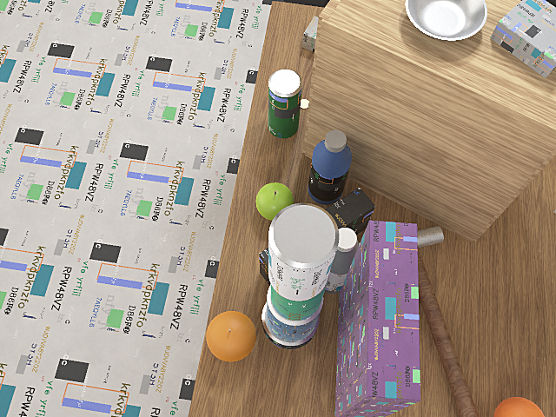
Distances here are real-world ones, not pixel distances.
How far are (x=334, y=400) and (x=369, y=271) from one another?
316 millimetres

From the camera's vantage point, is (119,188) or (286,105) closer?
(286,105)

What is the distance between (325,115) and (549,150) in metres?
0.320

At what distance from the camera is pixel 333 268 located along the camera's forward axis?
32.57 inches

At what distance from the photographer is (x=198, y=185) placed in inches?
75.74

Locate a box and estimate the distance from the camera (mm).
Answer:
(380, 324), 615 mm

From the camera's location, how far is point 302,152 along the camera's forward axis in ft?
3.393

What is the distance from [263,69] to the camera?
110.2cm

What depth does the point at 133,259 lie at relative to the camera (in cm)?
182.1

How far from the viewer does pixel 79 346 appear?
1.714 m

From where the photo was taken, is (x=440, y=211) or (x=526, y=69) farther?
(x=440, y=211)

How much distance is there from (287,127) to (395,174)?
0.664 ft

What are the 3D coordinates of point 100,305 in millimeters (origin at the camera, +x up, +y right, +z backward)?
(-284, -521, -1763)

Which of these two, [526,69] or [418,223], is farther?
[418,223]

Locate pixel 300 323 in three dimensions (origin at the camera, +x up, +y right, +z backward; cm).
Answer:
(-14.8, 2.8, -77.2)

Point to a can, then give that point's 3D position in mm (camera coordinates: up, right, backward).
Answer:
(301, 250), at (-39, 22, -550)

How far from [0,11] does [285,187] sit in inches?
68.61

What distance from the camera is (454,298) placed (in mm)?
936

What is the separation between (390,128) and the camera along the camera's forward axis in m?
0.831
